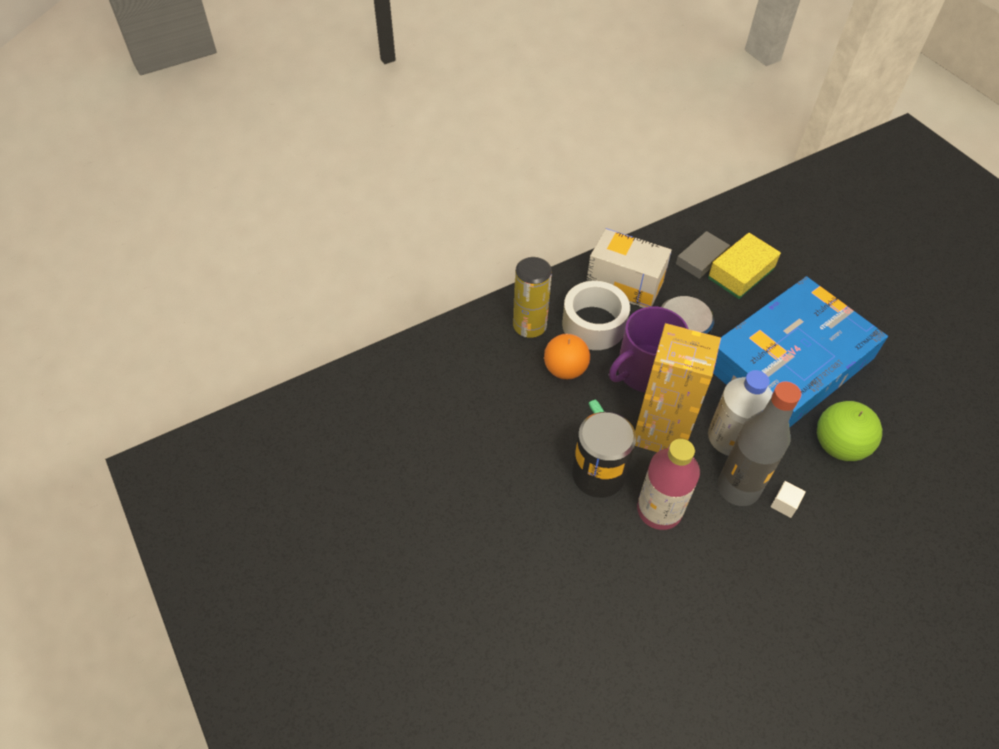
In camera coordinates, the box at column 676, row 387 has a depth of 105.4 cm.
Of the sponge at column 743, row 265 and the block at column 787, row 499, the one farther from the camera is the sponge.
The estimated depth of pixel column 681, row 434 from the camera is 112.9 cm.
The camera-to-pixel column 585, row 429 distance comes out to 107.5 cm.
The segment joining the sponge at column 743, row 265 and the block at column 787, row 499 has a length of 41.6 cm.
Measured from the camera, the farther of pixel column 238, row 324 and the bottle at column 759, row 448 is pixel column 238, row 324.
